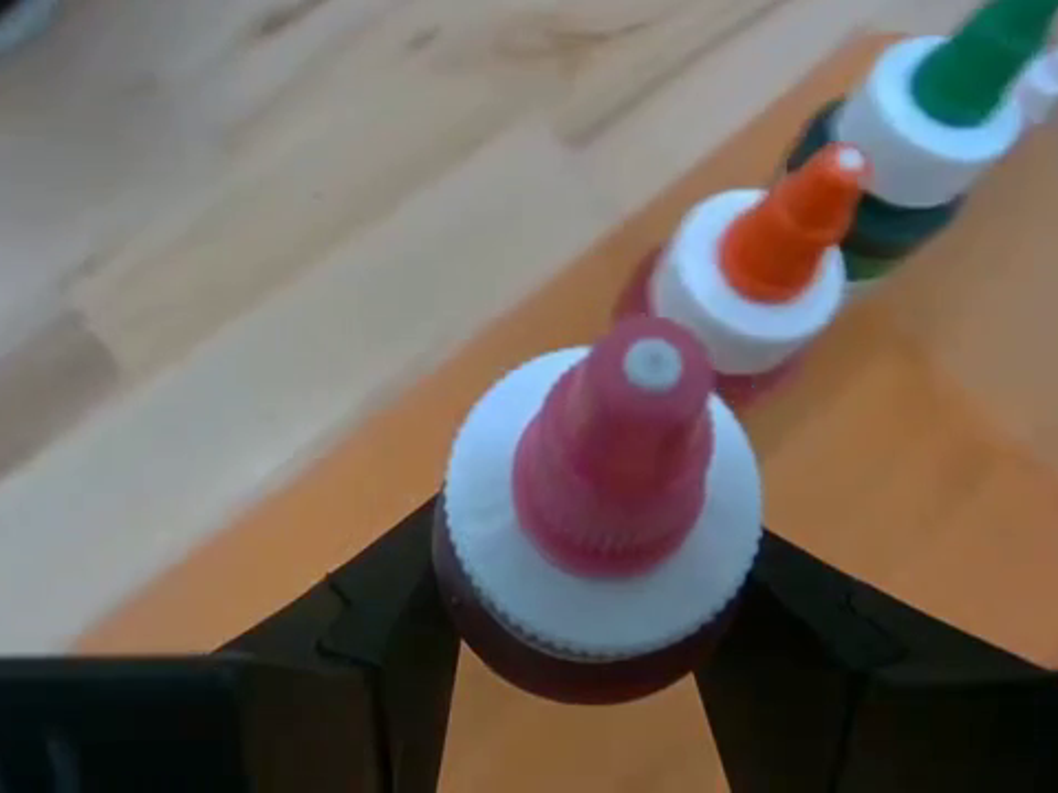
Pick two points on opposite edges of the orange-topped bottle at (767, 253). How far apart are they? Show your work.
Actual size: about 2.6 cm
Edge pixels: (704, 201), (837, 310)
Size in the image = sqrt((837 - 704)^2 + (310 - 201)^2) = 172 px
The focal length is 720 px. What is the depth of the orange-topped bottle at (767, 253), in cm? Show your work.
Distance from the camera = focal length * actual size / size in the image = 720 * 2.6 / 172 = 10.9 cm
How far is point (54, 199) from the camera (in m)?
0.211
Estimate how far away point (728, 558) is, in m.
0.073
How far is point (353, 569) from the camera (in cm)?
7.9
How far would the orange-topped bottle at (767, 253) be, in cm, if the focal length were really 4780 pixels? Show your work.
Distance from the camera = focal length * actual size / size in the image = 4780 * 2.6 / 172 = 72.3 cm
